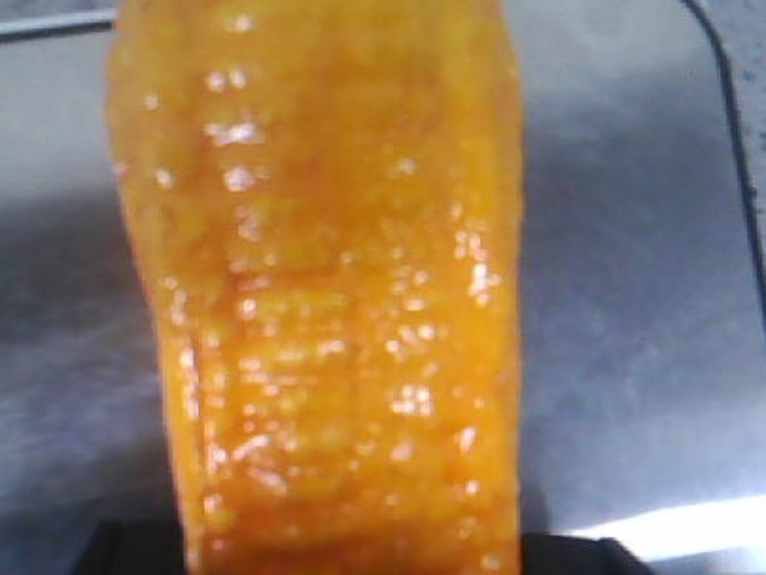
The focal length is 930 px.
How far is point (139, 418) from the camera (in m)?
0.142
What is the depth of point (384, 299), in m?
0.089
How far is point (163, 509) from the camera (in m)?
0.142
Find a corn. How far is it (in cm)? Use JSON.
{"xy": [333, 392], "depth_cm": 8.8}
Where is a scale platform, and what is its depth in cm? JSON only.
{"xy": [649, 320], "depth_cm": 14.7}
